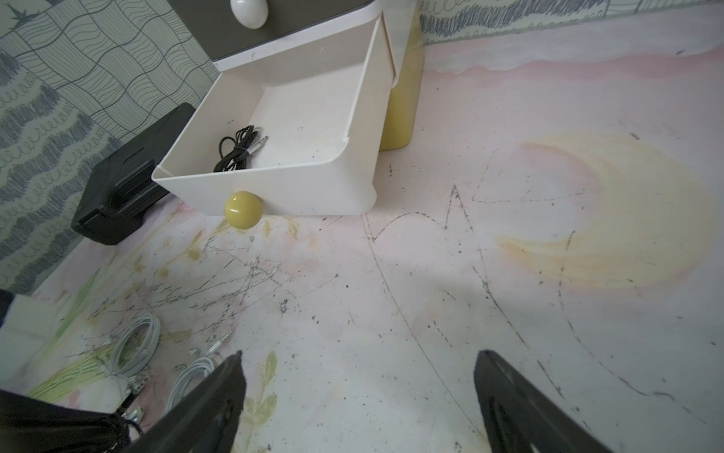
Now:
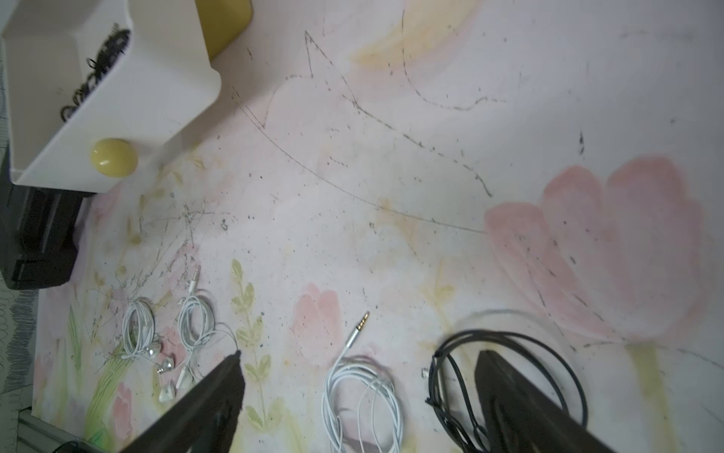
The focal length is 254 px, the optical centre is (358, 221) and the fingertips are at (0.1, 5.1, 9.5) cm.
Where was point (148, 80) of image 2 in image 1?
[324, 181]
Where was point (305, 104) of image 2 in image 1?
[427, 248]
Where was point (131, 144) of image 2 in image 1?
[263, 204]
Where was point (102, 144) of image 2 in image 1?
[243, 196]
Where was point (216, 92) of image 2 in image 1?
[366, 208]
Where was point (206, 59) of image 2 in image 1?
[371, 175]
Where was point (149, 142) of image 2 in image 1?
[278, 209]
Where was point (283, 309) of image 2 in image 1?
out of view
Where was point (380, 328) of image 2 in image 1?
out of view
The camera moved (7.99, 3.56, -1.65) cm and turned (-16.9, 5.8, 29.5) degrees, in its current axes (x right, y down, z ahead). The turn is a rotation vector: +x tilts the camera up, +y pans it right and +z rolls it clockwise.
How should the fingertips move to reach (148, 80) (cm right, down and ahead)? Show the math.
Same point in image 1: (324, 181)
Lens distortion: small
With the camera's turn undone = (324, 181) rotated by (16.9, -5.8, -29.5) degrees = (257, 132)
Shift in x = 257 - 148 = 109 px
Pixels from centre = 257 - 358 = -101 px
Depth = (focal length · move right - pixels from centre · move ahead) / shift = (254 · 7.99 - (-101) · (-1.65)) / 109 = (2029.46 - 166.65) / 109 = 1862.81 / 109 = 17.1 cm
Right of the camera ≈ -14.2 cm
Down from the camera ≈ -8.8 cm
Offset = (right, down, depth) - fingertips = (-14.2, -8.8, 17.1) - (0.1, 5.1, 9.5) = (-14.3, -13.9, 7.6) cm
Between the fingers? no
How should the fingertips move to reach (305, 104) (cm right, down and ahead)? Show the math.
Same point in image 1: (427, 248)
Lens distortion: small
With the camera's turn undone = (427, 248) rotated by (16.9, -5.8, -29.5) degrees = (388, 144)
Shift in x = 388 - 305 = 83 px
Pixels from centre = 388 - 358 = 30 px
Depth = (focal length · move right - pixels from centre · move ahead) / shift = (254 · 7.99 - 30 · (-1.65)) / 83 = (2029.46 - (-49.5)) / 83 = 2078.96 / 83 = 25.0 cm
Right of the camera ≈ -5.2 cm
Down from the camera ≈ -10.8 cm
Offset = (right, down, depth) - fingertips = (-5.2, -10.8, 25.0) - (0.1, 5.1, 9.5) = (-5.3, -15.9, 15.5) cm
Between the fingers? no
